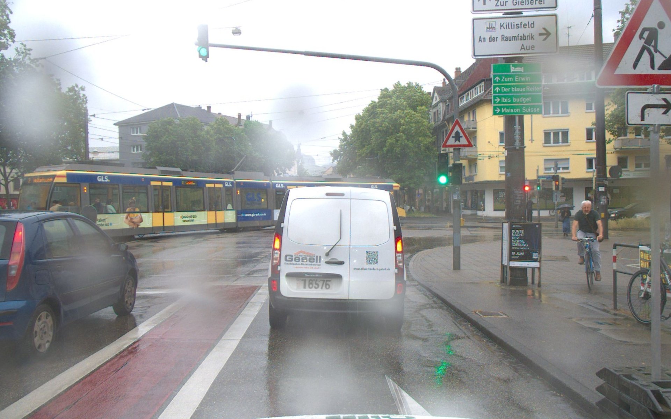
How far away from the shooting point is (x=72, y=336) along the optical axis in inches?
224

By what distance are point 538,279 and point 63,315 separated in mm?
9428

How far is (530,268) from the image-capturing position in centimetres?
1170

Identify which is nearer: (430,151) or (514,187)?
(514,187)

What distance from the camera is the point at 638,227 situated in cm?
3334

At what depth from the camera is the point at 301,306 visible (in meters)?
6.73

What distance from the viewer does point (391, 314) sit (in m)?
7.28

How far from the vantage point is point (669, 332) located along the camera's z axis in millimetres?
6951

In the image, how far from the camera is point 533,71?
1136 cm

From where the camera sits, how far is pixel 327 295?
6.79 meters

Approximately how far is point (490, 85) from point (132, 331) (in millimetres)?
8180

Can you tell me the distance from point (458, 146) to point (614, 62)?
11093 millimetres

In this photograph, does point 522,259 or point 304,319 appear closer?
point 304,319

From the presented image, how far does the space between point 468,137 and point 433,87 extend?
318cm

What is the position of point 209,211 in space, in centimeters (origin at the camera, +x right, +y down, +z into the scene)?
(-722, 30, 3106)

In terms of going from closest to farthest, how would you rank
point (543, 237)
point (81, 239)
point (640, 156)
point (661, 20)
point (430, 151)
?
point (661, 20) < point (81, 239) < point (543, 237) < point (640, 156) < point (430, 151)

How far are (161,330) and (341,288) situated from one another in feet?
7.62

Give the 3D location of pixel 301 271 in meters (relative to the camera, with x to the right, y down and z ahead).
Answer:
(-0.48, 0.75, 6.83)

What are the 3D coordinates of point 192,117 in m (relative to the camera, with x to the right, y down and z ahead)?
(-20.86, -11.81, 79.24)

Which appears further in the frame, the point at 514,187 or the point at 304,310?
the point at 514,187

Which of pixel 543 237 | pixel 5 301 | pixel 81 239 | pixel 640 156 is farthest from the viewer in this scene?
pixel 640 156

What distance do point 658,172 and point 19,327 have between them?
57.4 m

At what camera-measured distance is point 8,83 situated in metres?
46.2
